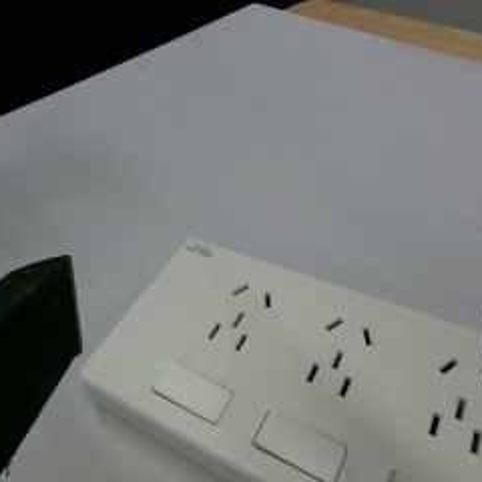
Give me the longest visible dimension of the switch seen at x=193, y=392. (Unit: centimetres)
around 2.8 cm
